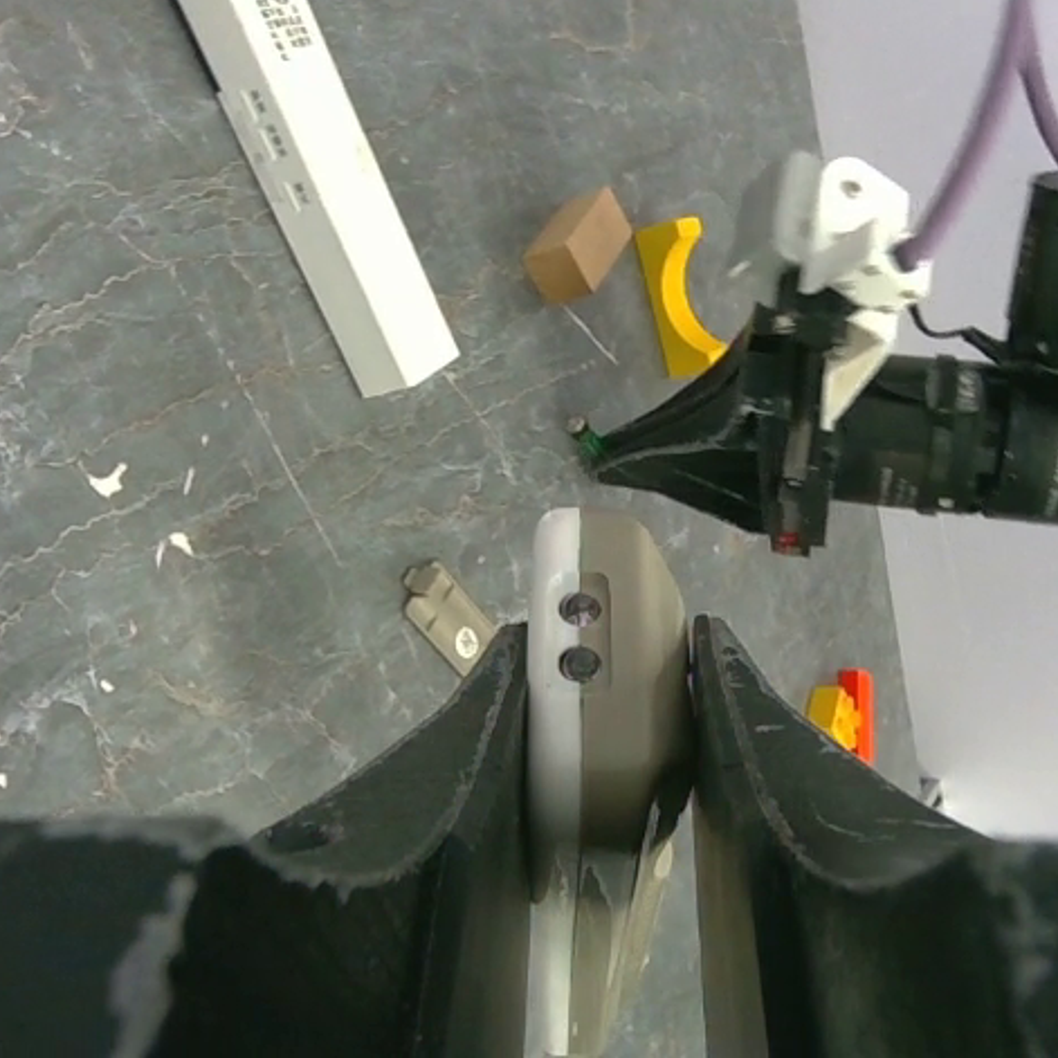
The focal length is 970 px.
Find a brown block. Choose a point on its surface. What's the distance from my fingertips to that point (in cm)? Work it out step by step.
Where the fingertips would meet: pixel (615, 643), depth ≈ 14.9 cm
Brown block: pixel (569, 259), depth ≈ 39.5 cm
Forward = object depth - fingertip depth = 39.5 - 14.9 = 24.6 cm
Right of the fingertips ≈ -2.2 cm
Down from the fingertips ≈ -12.5 cm
Total distance = √(forward² + right² + down²) = √(24.6² + (-2.2)² + (-12.5)²) = 27.7 cm
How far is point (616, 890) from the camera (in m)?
0.117
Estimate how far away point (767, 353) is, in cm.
33.0
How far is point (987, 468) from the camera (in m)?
0.334
